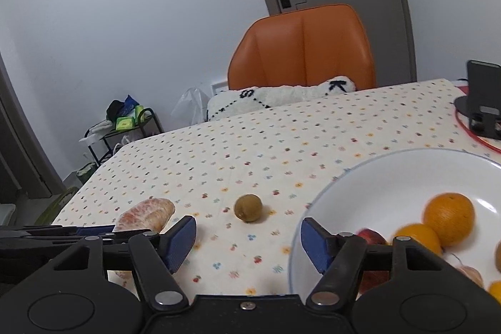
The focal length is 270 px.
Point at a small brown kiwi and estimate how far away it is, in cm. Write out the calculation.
Location: (249, 204)
Opposite edges: (234, 208), (262, 208)
Apparent size = 262 − 234 = 28 px
Actual size ≈ 2.7 cm
Distance from the camera = focal length × actual size ÷ apparent size = 270 × 2.7 ÷ 28 = 26.0 cm
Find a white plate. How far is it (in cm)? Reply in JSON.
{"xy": [383, 195], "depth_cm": 20.6}
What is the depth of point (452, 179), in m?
0.182
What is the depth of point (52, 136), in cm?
223.3
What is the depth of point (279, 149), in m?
0.361
